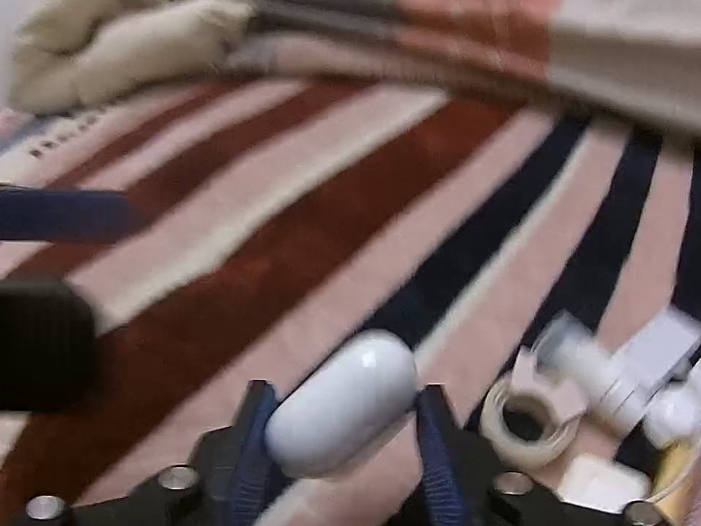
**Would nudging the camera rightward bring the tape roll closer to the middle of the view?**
yes

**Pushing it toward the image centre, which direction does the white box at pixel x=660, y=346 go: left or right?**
left

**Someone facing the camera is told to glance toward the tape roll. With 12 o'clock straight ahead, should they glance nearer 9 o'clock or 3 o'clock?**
9 o'clock

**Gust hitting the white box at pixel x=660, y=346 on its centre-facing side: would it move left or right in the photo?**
right

